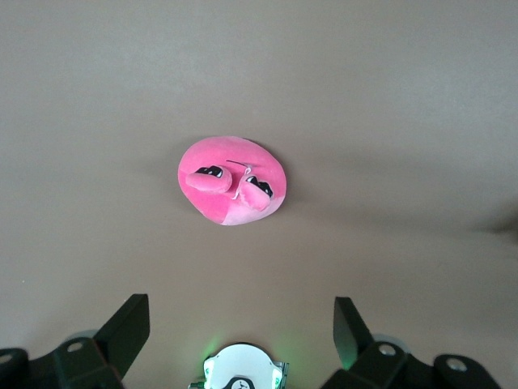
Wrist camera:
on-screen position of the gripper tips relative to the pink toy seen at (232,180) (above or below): Below.
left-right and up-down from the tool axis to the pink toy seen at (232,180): Left by 3.2 cm, up by 6.2 cm.
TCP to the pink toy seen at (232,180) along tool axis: 30.3 cm.
